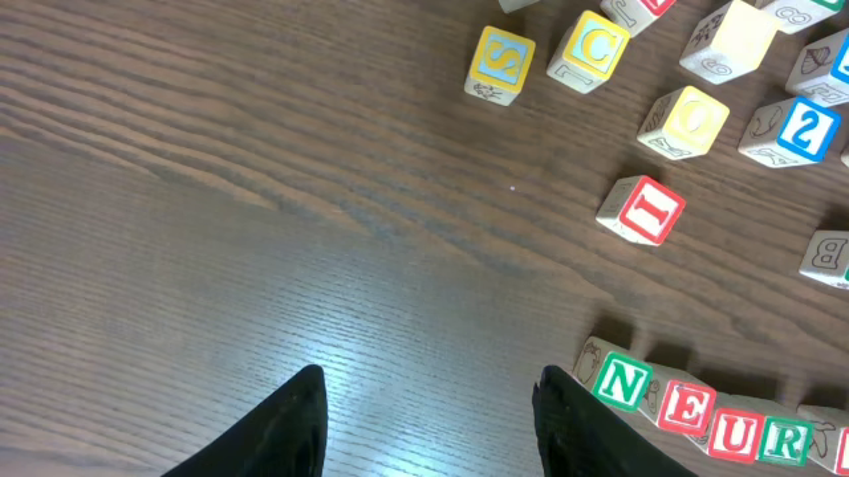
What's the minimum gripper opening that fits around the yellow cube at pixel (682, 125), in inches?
1.6 inches

